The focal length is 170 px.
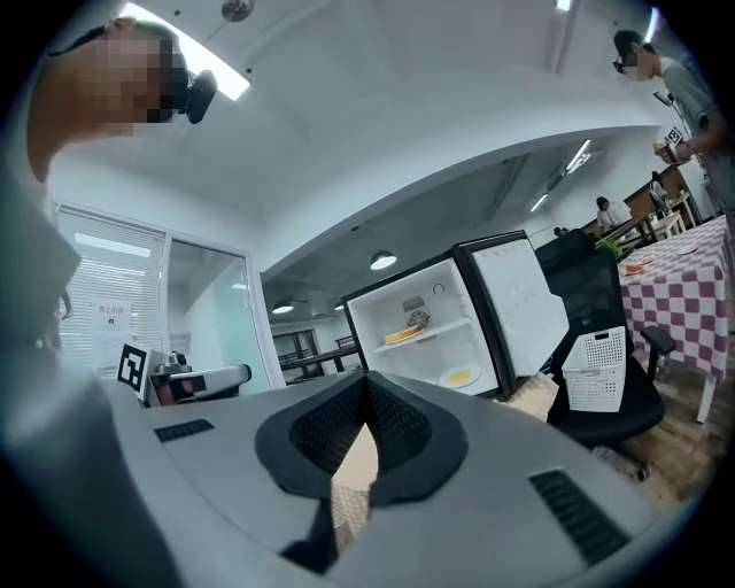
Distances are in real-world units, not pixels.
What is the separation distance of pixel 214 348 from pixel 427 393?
297.2 centimetres

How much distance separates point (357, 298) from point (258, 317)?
1.704m

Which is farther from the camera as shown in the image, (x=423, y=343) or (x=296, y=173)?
(x=296, y=173)

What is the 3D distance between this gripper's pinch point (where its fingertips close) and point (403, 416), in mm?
44

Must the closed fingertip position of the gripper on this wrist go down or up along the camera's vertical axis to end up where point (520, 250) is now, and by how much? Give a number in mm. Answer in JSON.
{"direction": "up", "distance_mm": 190}

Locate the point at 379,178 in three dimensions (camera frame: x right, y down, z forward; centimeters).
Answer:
(10.8, -110.5, 155.9)

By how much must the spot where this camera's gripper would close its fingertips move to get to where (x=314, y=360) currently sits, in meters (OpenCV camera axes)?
(-0.574, 0.699, 1.621)

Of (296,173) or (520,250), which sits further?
(296,173)

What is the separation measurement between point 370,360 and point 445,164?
5.626 feet

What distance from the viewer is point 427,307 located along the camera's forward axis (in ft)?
2.307

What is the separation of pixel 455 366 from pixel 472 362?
7.3cm

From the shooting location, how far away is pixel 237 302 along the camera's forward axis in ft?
6.009

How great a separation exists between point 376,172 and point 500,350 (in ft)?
6.015

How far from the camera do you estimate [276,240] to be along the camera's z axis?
2024 mm

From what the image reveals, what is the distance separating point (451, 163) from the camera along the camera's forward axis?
1291 mm

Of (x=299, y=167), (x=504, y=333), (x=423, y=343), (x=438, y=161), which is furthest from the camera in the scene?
(x=299, y=167)

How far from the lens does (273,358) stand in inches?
67.38

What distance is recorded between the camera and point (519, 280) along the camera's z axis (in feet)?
1.497

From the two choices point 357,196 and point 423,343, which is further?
point 357,196

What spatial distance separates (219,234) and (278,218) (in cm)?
77.2

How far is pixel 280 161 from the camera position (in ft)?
6.663

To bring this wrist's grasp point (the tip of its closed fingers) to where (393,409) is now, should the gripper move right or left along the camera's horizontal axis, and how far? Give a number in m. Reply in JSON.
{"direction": "right", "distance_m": 0.019}

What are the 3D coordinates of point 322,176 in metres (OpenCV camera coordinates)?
(-0.566, -1.376, 1.859)

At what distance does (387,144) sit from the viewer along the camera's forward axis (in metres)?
1.585

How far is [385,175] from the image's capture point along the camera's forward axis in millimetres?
1540

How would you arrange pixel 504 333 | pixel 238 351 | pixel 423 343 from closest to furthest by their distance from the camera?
pixel 504 333, pixel 423 343, pixel 238 351

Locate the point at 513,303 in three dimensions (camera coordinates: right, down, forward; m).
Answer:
(0.425, 0.042, 0.422)
